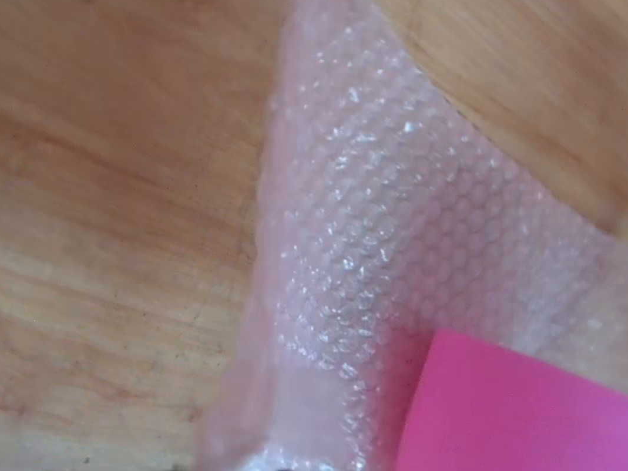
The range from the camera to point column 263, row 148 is 16.4 centimetres.
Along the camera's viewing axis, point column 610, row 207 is 26.3 centimetres out.
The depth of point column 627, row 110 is 26.9 centimetres.
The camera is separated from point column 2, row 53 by 11.9 centimetres.
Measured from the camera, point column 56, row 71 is 12.7 centimetres away.
